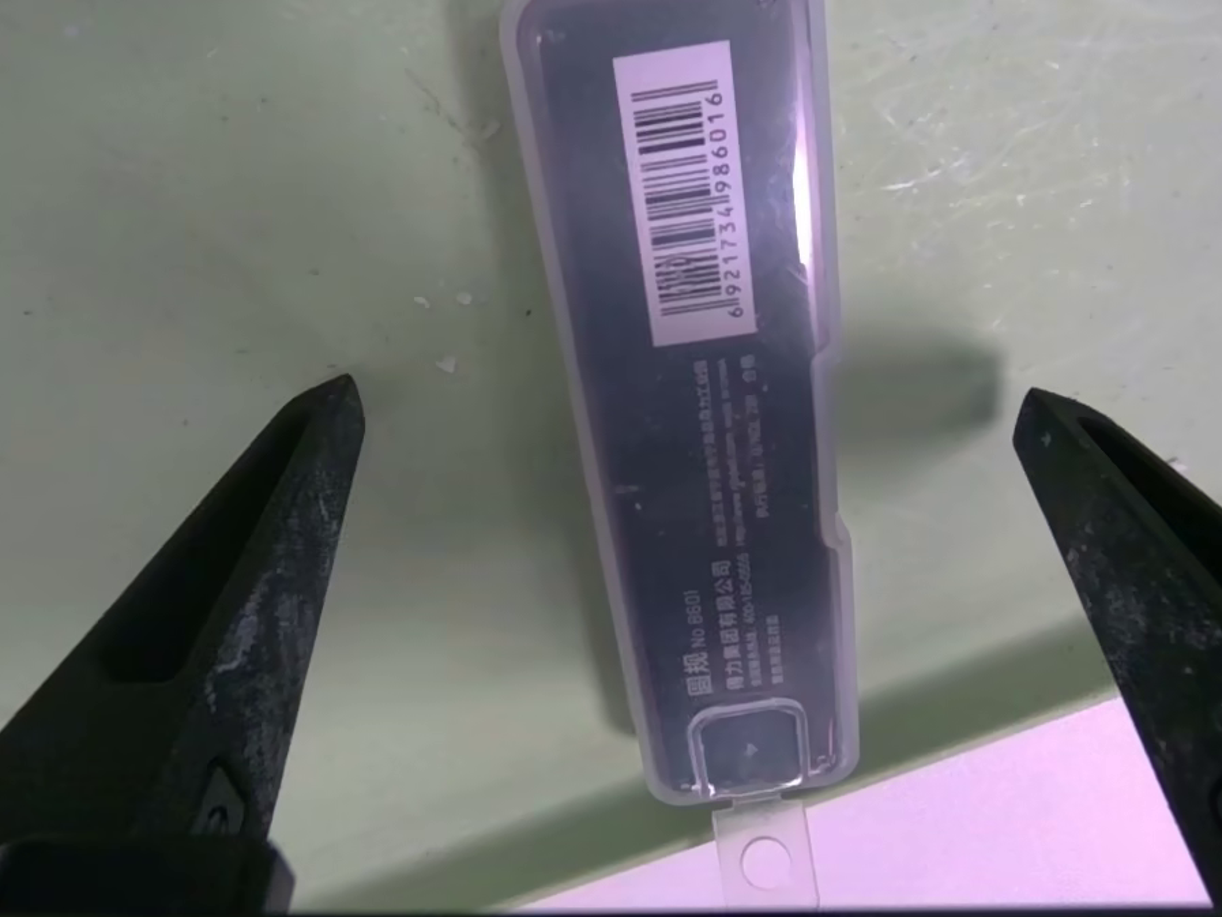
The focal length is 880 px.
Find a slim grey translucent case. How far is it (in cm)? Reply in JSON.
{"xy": [660, 45], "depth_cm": 9.7}
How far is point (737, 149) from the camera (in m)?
0.10
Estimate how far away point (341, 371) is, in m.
0.13
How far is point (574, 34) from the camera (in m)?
0.10
